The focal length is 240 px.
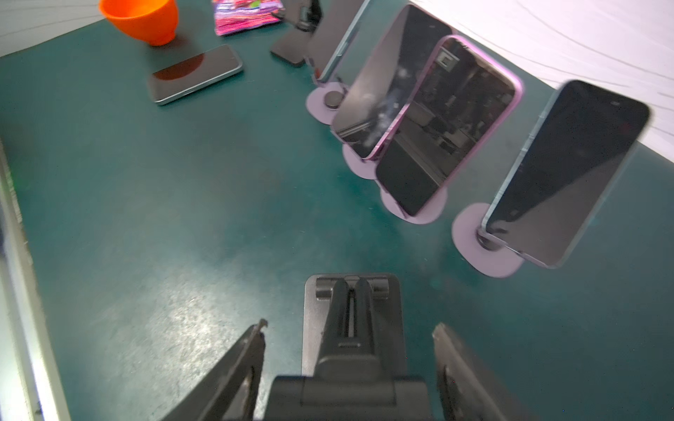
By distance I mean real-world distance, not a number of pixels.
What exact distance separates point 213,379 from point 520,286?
307 mm

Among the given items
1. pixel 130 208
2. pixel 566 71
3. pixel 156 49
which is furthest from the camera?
pixel 156 49

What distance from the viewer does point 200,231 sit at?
11.37 inches

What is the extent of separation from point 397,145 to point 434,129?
0.044 metres

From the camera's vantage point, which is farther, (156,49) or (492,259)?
(156,49)

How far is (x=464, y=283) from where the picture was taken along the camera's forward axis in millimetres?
266

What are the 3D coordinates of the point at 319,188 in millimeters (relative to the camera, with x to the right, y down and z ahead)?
(-39, -19, 315)

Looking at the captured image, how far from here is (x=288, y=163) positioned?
1.086 feet

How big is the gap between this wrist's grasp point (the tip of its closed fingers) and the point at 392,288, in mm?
82

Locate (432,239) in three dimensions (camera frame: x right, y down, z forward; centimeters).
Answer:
(10.0, 4.1, 28.7)

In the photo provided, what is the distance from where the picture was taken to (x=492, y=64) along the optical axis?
0.528 feet

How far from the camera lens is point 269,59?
42.4 cm

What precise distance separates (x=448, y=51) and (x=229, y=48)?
406mm

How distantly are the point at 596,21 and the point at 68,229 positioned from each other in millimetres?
743

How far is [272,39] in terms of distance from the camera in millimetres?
448

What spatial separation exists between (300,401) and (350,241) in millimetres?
218

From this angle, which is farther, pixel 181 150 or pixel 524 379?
pixel 181 150

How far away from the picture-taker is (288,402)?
6.8 centimetres

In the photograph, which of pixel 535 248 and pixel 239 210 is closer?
pixel 535 248

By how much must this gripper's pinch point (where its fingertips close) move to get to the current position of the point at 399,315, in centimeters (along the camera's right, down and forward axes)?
(3.6, 2.3, 7.1)

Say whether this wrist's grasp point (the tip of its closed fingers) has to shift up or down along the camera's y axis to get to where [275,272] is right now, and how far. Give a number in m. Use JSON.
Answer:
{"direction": "down", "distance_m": 0.024}

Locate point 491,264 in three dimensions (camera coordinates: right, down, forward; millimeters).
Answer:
(164, 66, 273)

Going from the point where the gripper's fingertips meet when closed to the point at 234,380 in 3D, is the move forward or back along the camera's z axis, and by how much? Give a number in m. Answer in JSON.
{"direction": "back", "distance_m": 0.024}

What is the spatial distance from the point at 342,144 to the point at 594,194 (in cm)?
27.2

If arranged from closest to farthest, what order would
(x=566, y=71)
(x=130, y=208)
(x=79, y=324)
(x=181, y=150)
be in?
1. (x=79, y=324)
2. (x=130, y=208)
3. (x=181, y=150)
4. (x=566, y=71)

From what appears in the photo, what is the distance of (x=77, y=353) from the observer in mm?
235

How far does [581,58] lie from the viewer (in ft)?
1.202
